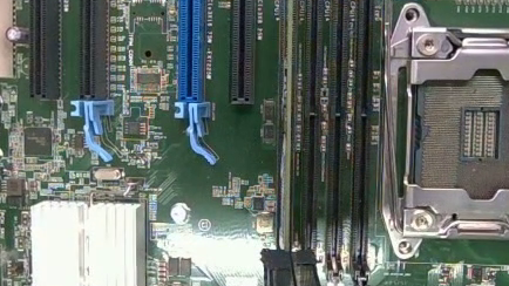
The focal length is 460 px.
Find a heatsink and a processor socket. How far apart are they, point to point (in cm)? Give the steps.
Heatsink: pixel (88, 247), depth ≈ 18.4 cm
Processor socket: pixel (484, 154), depth ≈ 18.4 cm
Difference across the image ≈ 16.3 cm
Depth difference = 18.4 − 18.4 = 0.0 cm
Distance = √(difference across the image² + depth difference²) = √(16.3² + 0.0²) = 16.3 cm
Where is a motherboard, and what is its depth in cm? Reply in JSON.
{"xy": [359, 50], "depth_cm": 18.5}
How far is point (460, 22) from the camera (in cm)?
18.5
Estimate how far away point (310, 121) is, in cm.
18.7
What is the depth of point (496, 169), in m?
0.184
